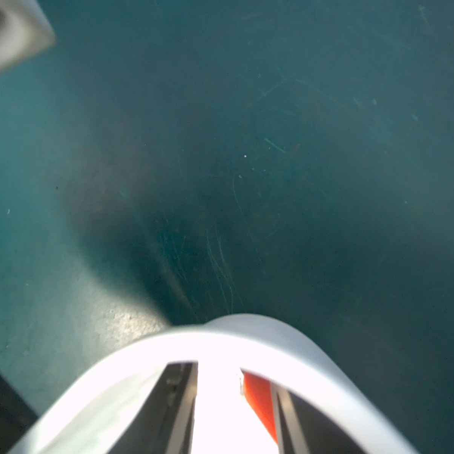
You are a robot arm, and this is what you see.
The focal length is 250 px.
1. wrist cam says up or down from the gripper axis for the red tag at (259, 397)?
Should be down.
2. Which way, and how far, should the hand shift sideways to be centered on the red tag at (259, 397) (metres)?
Close to 0.007m to the right.
